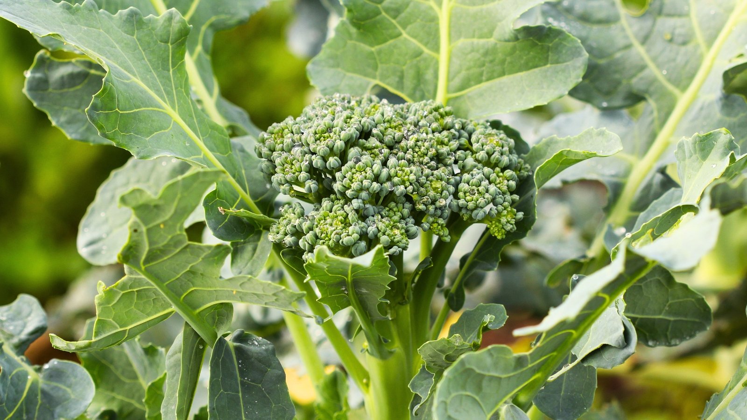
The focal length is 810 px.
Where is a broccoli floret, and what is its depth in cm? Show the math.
Pixel: (386, 173)
Edges: (265, 173), (527, 173)
Size in the image = 527 - 265 = 262 px
Real size ≈ 10.5 cm
Distance = focal length × real size / size in the image = 810 × 10.5 / 262 = 32.5 cm
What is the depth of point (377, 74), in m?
0.399
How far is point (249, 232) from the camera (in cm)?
34.1
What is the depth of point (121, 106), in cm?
31.4
